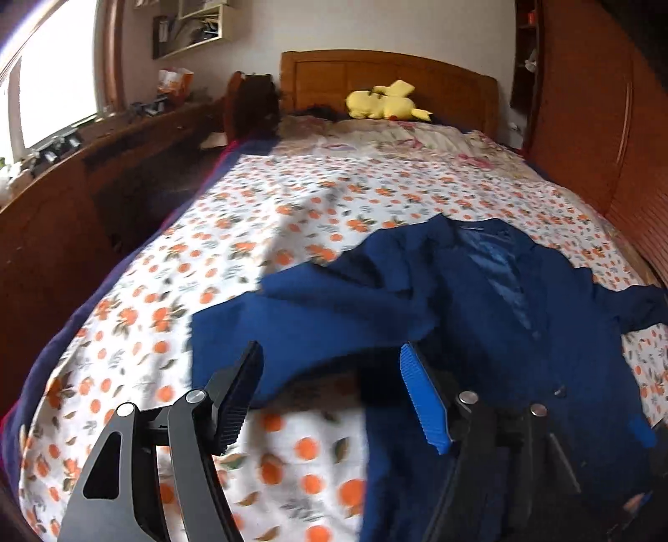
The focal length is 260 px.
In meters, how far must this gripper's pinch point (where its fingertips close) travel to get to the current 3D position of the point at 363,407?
0.13

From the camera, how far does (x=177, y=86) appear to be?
1.03 m

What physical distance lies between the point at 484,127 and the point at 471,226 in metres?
1.48

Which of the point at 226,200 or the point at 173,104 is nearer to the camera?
the point at 226,200

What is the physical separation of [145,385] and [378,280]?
325 millimetres

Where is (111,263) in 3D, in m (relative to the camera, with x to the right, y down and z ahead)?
(-0.884, -0.069, 0.744)

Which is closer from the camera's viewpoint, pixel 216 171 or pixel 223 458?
pixel 223 458

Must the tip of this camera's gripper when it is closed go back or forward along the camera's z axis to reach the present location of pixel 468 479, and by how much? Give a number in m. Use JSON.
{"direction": "back", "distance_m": 0.087}

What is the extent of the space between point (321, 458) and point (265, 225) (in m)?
0.38

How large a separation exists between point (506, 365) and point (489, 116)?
72.81 inches

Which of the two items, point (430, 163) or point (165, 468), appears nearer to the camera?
point (165, 468)

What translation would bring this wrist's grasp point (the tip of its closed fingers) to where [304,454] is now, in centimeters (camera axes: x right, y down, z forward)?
(-2.4, 12.1, 6.1)

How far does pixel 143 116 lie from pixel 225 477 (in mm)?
1695

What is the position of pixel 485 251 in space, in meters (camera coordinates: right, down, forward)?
(0.282, -0.055, 0.412)

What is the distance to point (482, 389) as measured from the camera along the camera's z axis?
8.71 inches

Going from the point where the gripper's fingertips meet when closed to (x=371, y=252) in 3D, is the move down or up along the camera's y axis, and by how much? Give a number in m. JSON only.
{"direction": "up", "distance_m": 0.077}

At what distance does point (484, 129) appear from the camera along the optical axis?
132.3 centimetres

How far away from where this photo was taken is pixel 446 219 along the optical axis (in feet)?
1.48

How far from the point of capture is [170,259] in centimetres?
39.7

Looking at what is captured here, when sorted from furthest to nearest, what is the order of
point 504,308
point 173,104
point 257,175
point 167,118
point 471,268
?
1. point 173,104
2. point 167,118
3. point 257,175
4. point 471,268
5. point 504,308

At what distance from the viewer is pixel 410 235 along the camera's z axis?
1.368 ft

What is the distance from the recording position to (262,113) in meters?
1.11

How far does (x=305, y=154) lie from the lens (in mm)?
859

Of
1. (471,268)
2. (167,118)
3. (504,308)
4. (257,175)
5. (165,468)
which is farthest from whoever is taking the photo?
(167,118)

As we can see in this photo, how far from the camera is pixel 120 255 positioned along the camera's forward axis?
2.609ft

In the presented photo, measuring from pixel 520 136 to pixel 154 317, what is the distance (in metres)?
2.31

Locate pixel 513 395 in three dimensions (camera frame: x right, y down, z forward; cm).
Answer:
(19.6, 12.4, 20.6)
